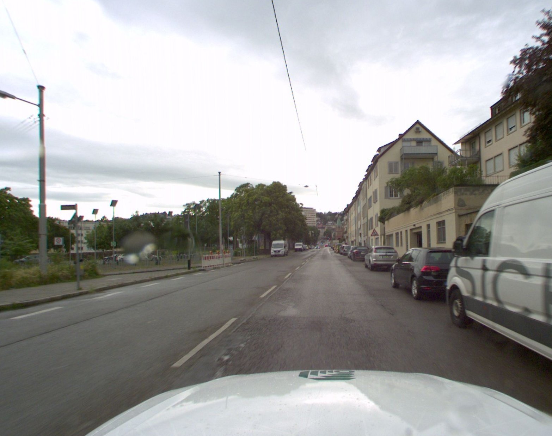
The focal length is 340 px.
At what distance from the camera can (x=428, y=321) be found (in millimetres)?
6211

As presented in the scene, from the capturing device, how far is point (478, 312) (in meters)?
5.03

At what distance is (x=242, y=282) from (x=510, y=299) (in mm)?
11575

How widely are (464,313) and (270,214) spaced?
195ft

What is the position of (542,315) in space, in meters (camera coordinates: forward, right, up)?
(3.39, 2.98, -1.08)

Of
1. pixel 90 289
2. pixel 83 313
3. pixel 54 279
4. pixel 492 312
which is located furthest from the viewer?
pixel 54 279

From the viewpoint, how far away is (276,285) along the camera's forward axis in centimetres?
1300

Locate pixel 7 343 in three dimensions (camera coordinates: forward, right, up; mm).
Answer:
(6360, -4468, -2129)

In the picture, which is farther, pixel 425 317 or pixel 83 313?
pixel 83 313

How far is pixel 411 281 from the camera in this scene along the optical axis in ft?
31.3

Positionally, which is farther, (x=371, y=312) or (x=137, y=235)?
(x=137, y=235)

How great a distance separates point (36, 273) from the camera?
18271 mm

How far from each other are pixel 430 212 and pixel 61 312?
20823 millimetres

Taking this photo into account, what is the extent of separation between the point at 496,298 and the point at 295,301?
547 centimetres

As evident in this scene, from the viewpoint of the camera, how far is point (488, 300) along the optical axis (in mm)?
4615

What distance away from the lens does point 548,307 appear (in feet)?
10.7

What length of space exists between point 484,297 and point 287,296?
19.9 ft

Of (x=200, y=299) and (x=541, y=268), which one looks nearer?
(x=541, y=268)

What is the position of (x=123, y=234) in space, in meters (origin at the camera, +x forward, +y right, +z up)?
(43.00, -17.52, -2.11)

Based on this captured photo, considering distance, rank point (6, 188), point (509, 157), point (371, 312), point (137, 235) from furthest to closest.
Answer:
point (6, 188), point (137, 235), point (509, 157), point (371, 312)

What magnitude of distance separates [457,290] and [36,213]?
19562 mm

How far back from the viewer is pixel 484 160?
3312 centimetres

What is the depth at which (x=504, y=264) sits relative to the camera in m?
4.23
